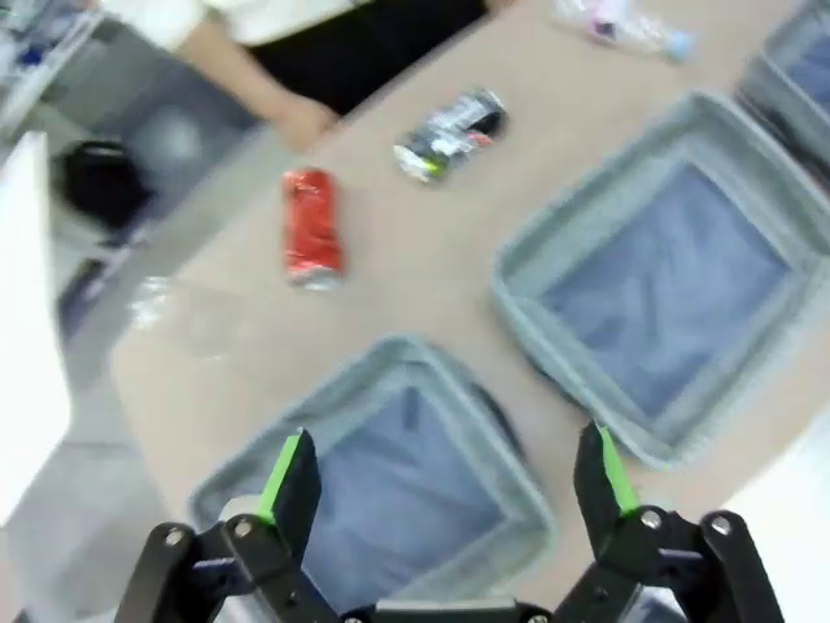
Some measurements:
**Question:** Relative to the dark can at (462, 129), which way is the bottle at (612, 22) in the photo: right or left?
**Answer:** right

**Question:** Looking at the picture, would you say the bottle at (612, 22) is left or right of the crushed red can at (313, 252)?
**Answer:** right

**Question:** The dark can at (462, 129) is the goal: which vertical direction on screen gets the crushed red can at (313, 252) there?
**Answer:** up

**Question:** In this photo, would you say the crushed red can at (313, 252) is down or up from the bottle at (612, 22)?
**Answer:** down

